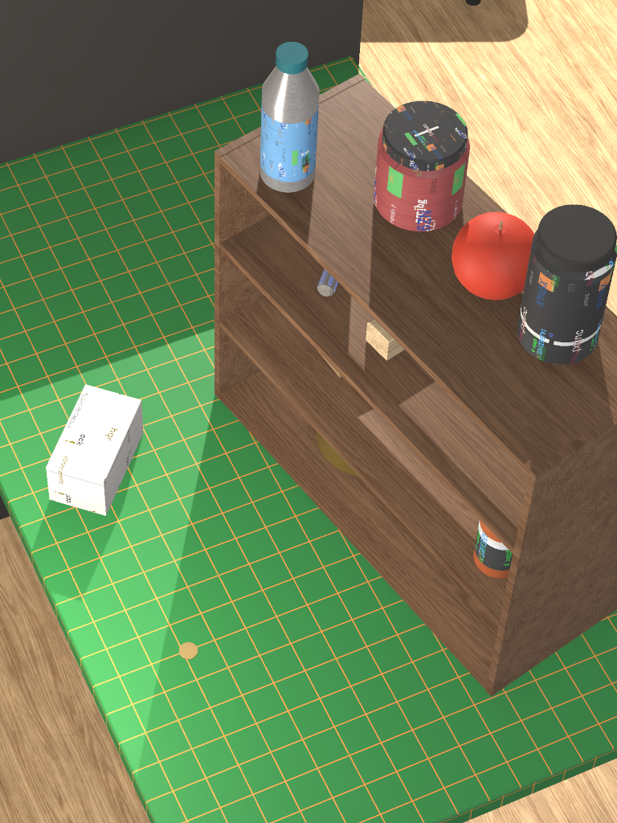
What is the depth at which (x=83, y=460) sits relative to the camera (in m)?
2.401

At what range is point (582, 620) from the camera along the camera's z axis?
7.672 feet

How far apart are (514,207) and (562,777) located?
5.297 feet

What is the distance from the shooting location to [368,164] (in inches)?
87.05

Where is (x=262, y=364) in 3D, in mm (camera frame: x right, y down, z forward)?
(-50, -51, 2391)

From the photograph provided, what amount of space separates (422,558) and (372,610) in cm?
8.3

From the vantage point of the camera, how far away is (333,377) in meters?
2.384

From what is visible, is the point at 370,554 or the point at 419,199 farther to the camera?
the point at 370,554

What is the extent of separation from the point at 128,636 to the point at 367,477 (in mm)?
306

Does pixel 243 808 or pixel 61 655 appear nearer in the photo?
pixel 243 808

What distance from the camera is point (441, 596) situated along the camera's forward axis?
238.0 cm

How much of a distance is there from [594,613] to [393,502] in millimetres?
254

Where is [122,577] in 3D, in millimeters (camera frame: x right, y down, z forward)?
(-200, 178, 2391)

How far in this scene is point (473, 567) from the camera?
224.7cm

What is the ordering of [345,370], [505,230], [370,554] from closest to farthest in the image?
[505,230]
[345,370]
[370,554]

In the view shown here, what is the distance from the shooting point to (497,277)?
2060 millimetres

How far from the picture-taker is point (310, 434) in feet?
8.204
